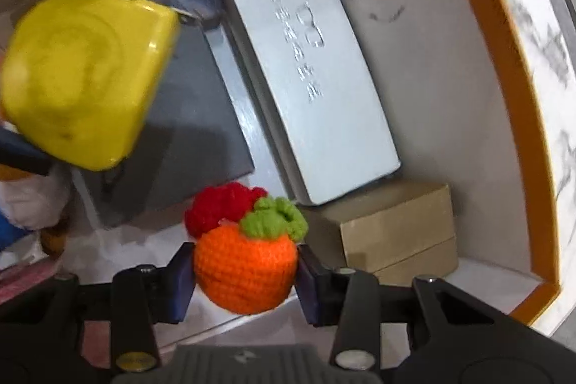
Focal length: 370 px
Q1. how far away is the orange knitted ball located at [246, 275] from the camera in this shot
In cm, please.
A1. 11.4 centimeters

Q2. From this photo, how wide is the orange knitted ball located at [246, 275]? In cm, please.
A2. 3.4 centimeters

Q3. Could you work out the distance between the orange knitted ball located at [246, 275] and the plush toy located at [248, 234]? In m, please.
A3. 0.013 meters

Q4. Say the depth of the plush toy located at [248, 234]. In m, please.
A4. 0.118 meters

